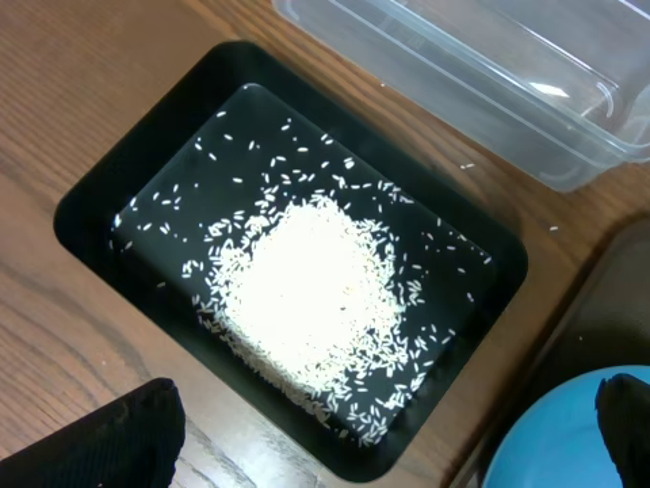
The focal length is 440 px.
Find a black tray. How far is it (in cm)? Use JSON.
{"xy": [239, 82], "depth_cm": 34.1}
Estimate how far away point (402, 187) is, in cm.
33.3
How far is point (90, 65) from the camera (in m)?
0.348
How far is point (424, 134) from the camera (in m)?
0.349
